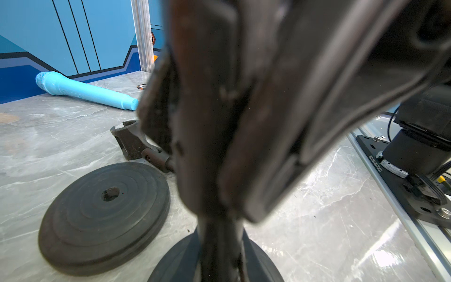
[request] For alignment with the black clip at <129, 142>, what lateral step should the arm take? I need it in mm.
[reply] 125 millimeters left.
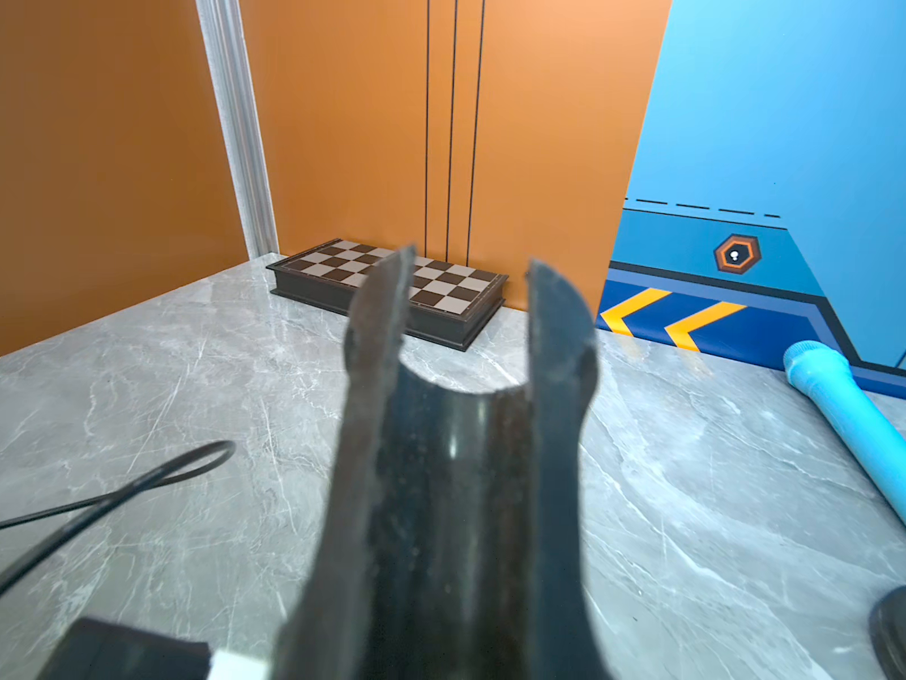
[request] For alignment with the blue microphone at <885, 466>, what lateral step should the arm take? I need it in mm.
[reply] 340 millimeters right.
